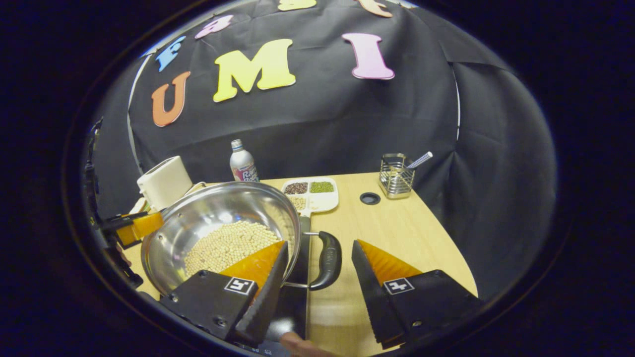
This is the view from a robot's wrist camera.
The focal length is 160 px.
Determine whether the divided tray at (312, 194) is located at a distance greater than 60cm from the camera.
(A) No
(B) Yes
(A) No
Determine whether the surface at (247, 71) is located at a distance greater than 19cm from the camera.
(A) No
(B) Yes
(B) Yes
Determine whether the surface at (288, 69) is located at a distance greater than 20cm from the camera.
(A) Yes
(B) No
(A) Yes
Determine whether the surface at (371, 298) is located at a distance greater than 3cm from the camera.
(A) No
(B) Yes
(B) Yes
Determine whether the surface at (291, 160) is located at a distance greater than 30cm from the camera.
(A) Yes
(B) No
(A) Yes
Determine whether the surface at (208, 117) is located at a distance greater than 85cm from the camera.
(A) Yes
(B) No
(B) No
